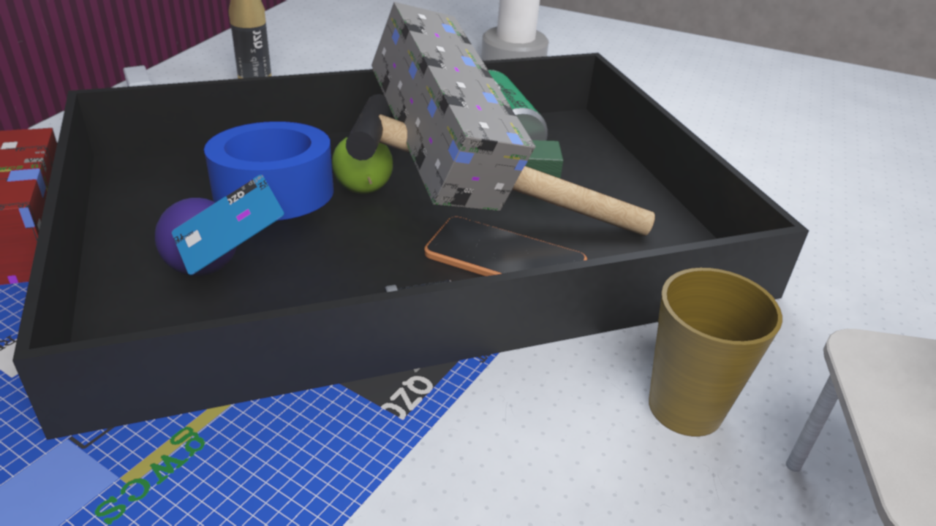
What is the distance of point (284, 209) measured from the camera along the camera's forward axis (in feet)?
2.104

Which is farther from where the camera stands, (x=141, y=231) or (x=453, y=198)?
(x=141, y=231)

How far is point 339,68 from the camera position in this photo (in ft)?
3.361

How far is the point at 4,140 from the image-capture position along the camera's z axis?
669 millimetres

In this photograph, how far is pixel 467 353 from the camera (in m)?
0.582

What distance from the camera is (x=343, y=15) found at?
119.2 centimetres

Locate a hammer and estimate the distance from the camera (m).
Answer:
(528, 183), 0.701 m

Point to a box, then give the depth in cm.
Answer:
[450, 109], 61.4 cm

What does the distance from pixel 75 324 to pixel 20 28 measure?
1.874 ft

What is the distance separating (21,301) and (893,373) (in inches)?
25.18

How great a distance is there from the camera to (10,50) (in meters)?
0.949

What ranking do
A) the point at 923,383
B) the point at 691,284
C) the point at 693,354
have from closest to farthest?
the point at 923,383 < the point at 693,354 < the point at 691,284

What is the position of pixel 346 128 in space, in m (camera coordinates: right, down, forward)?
(-0.142, -0.158, 0.868)

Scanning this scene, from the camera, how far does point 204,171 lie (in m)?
0.782

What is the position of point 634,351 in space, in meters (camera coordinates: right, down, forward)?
(0.136, 0.072, 0.605)

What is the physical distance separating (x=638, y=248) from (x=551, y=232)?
85 mm

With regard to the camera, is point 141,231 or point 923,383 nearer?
point 923,383

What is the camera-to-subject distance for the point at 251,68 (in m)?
0.936

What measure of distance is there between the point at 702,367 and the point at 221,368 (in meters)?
0.324
